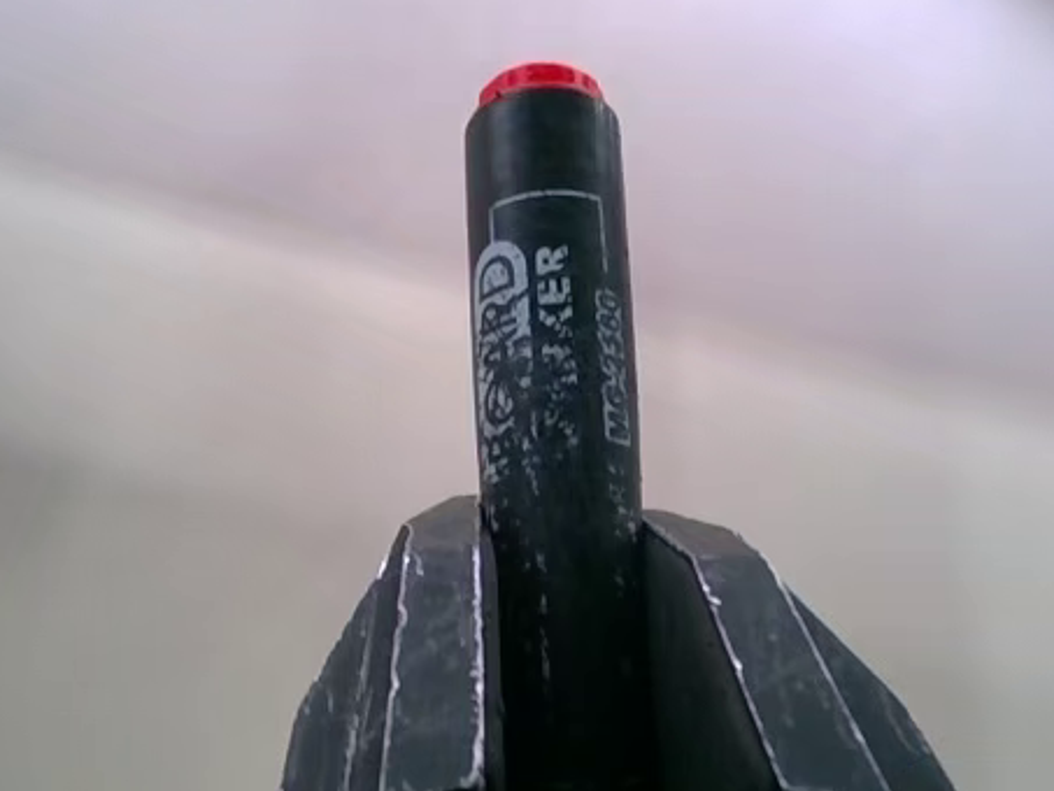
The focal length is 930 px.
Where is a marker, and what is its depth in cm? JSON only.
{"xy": [550, 408], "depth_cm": 8.7}
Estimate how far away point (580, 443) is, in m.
0.086
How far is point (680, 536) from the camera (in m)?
0.083
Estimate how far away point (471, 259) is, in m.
0.097
